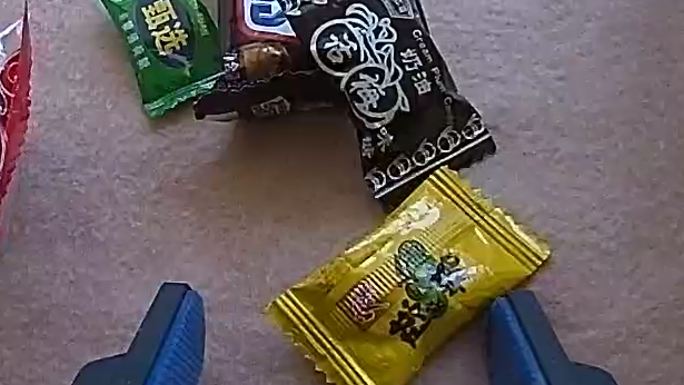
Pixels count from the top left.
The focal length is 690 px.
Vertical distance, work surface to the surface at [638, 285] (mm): 0
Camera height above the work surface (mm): 126
